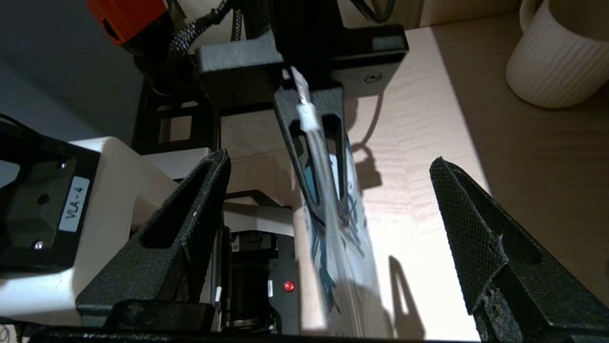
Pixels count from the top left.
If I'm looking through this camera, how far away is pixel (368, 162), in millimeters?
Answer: 349
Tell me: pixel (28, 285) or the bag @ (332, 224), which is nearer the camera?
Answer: bag @ (332, 224)
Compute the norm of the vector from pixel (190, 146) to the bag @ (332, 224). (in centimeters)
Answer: 43.3
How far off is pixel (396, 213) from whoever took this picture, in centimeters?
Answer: 31.9
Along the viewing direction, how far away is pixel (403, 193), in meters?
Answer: 0.327
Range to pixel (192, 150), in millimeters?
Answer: 507
